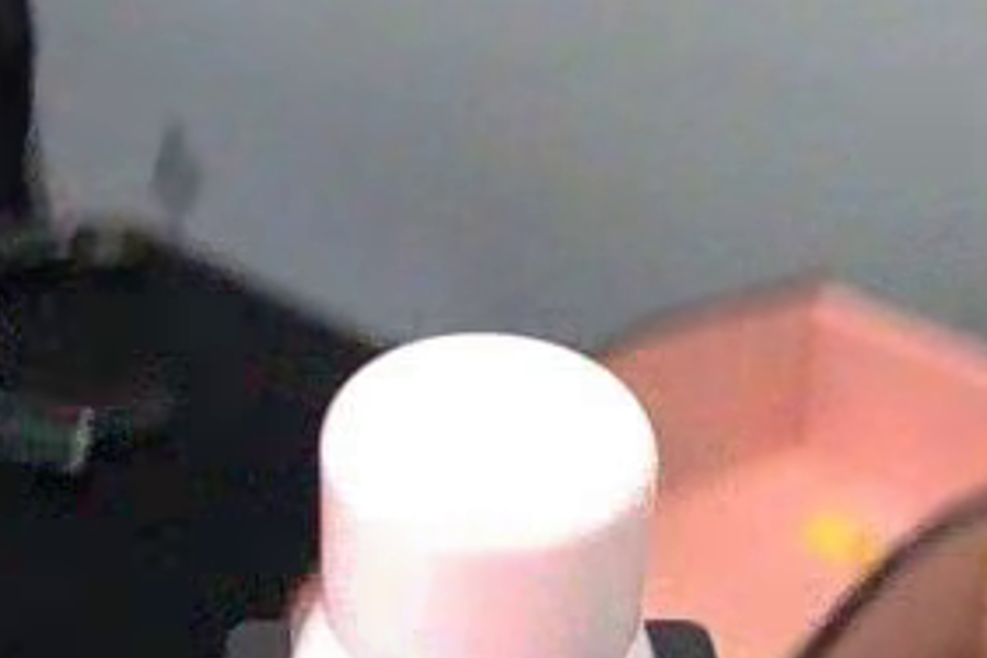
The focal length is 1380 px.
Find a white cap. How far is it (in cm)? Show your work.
Location: (488, 463)
Edges: (323, 524), (649, 524)
Size in the image = 649 − 323 = 326 px
Actual size ≈ 3.1 cm
Depth = focal length × actual size ÷ size in the image = 1380 × 3.1 ÷ 326 = 13.1 cm
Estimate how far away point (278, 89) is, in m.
0.787
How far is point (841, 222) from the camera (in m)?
0.499
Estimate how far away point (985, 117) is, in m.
0.444
